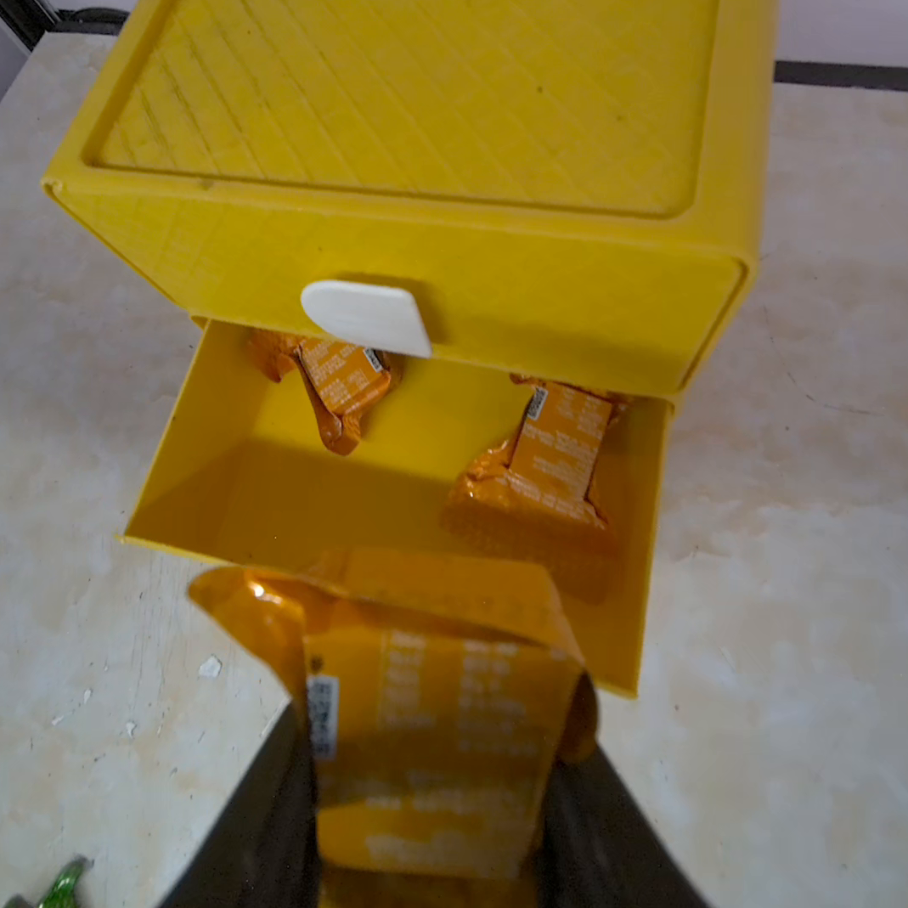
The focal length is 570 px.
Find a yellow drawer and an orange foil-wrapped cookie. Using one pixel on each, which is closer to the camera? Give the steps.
Yellow drawer: pixel (447, 105), depth ≈ 14.9 cm
Orange foil-wrapped cookie: pixel (351, 374), depth ≈ 26.4 cm
Depths: 14.9 < 26.4
Answer: yellow drawer
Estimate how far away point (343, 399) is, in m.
0.26
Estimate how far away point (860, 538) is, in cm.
28.9
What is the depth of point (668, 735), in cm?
27.8
